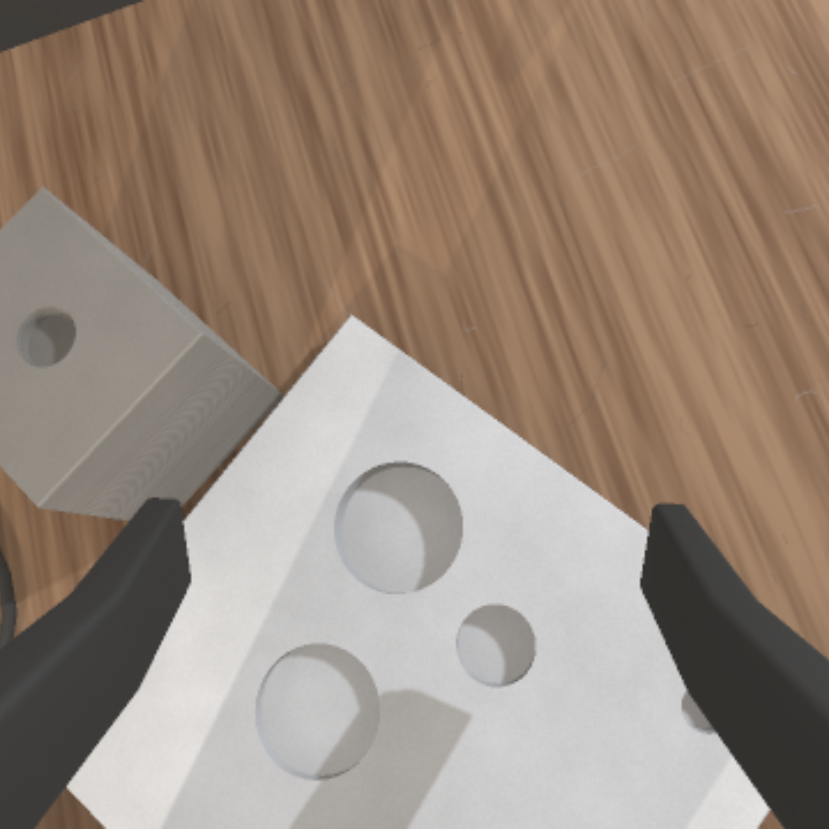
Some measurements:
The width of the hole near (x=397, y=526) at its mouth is 3.6 cm.
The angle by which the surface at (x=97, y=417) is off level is 1°.
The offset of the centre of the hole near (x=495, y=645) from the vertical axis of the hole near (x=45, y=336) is 12.6 cm.
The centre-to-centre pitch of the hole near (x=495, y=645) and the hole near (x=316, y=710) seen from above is 5.0 cm.
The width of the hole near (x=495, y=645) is 2.1 cm.
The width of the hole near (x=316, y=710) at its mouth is 3.4 cm.
